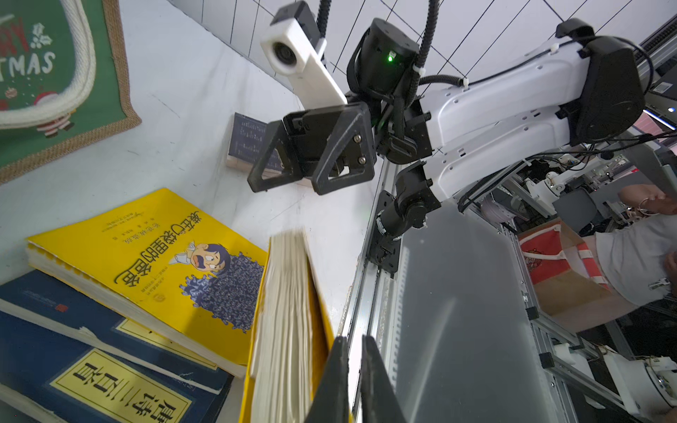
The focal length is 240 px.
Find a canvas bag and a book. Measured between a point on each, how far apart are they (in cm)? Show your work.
Canvas bag: at (565, 289), depth ≈ 75.0 cm
Book: at (160, 263), depth ≈ 24.7 cm
Offset in the image plane ≈ 89.3 cm
Depth offset = 75.0 - 24.7 = 50.3 cm
Straight-line distance = √(offset in the image plane² + depth offset²) = √(89.3² + 50.3²) = 102.5 cm
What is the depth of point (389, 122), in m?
0.318
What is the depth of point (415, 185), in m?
0.415
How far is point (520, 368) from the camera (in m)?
0.516
